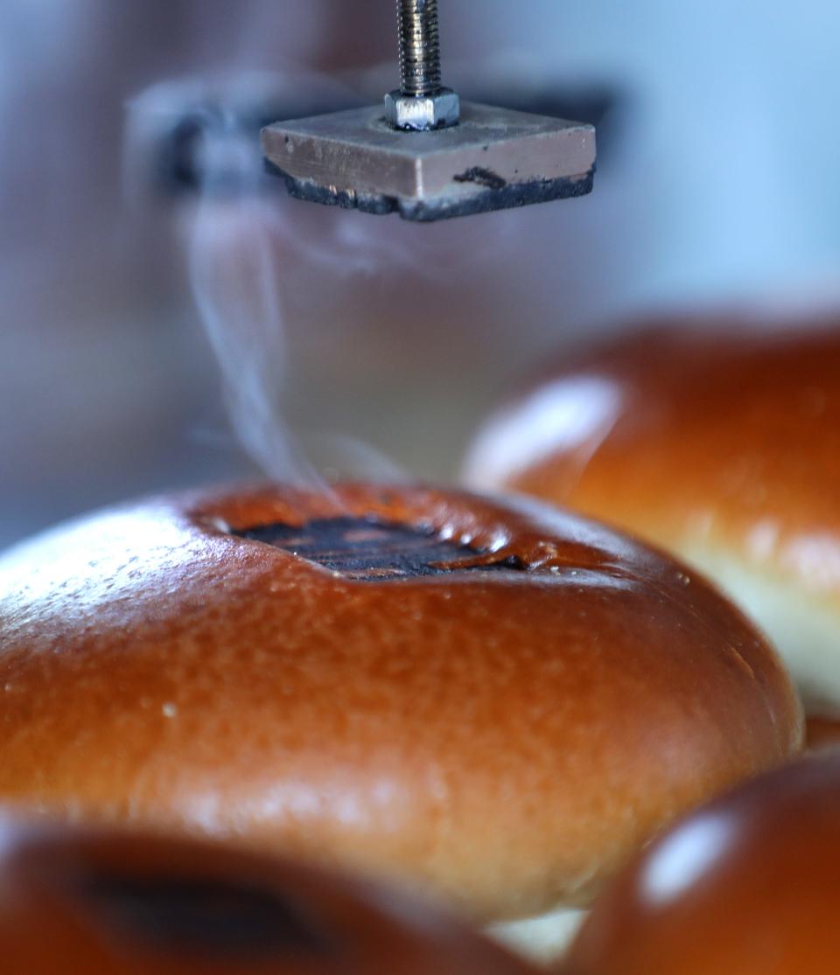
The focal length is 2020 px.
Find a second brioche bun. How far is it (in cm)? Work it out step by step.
Position in the image: (703, 466)
Edges: (557, 366), (838, 566)
Span in the image = √((838 - 557)² + (566 - 366)²) = 345 px
Actual span ≈ 6.2 cm
Depth = focal length × actual span / span in the image = 2020 × 6.2 / 345 = 36.3 cm
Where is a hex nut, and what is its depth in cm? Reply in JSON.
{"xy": [423, 110], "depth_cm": 26.0}
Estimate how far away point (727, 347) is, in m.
0.39
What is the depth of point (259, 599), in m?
0.25
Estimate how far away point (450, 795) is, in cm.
23.7
